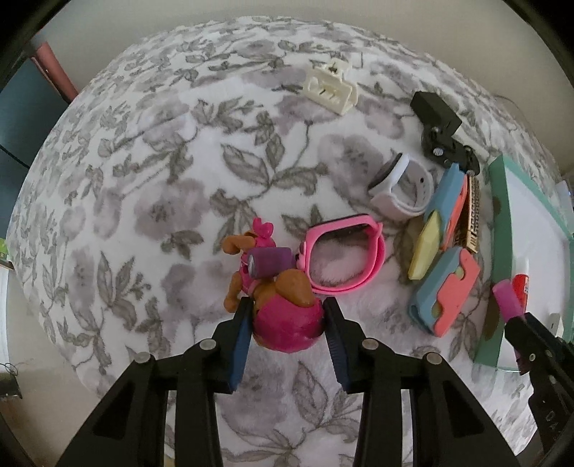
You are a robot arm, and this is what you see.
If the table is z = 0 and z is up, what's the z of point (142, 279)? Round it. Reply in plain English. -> Measured up from the table, point (142, 279) is at 0 centimetres.
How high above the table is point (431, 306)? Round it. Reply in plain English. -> Point (431, 306) is 2 centimetres above the table.
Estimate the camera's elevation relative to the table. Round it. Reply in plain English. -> The lens's height over the table is 15 centimetres.
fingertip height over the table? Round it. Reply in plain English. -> The fingertips are 2 centimetres off the table.
